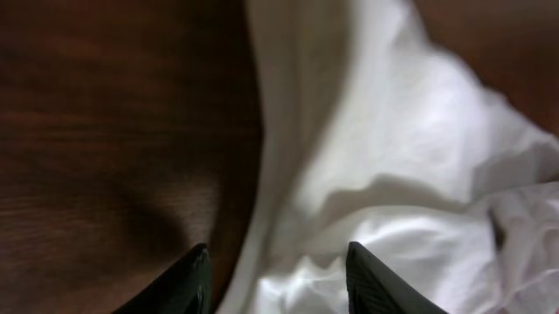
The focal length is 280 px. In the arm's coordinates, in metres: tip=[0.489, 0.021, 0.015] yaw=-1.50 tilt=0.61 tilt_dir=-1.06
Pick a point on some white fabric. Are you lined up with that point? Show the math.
White fabric: at (395, 142)
Where the gripper would land, going straight down: (242, 225)
Error right in the image ≈ 0.084 m
Error up in the image ≈ 0.030 m
Image right, in the arm's axes = (cos(yaw), sin(yaw)) = (cos(-1.50), sin(-1.50)) = (0.071, -0.997)
Image up, in the arm's axes = (-sin(yaw), cos(yaw)) = (0.997, 0.071)
Move = error right * image right + error up * image up = 0.084 * (0.071, -0.997) + 0.030 * (0.997, 0.071) = (0.036, -0.082) m
Goal = tip + move = (0.489, 0.021) + (0.036, -0.082) = (0.525, -0.061) m
Distance to move = sqrt(0.036^2 + (-0.082)^2) = 0.090 m
Lined up (within 0.02 m)? 0.090 >= 0.02, so no
